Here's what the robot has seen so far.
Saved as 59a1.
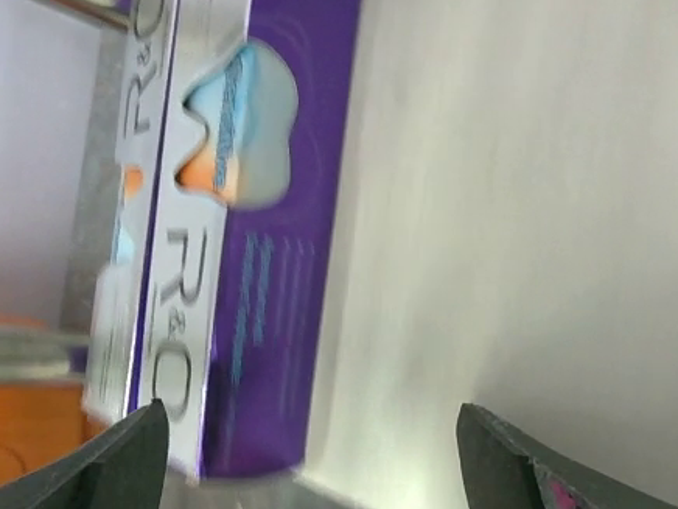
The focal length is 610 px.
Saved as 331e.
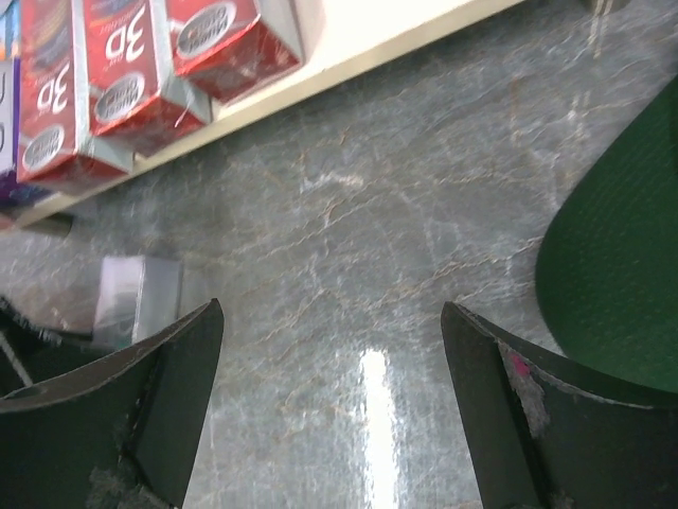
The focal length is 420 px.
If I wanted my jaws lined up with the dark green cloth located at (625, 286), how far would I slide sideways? Should be 4.9 inches to the right.
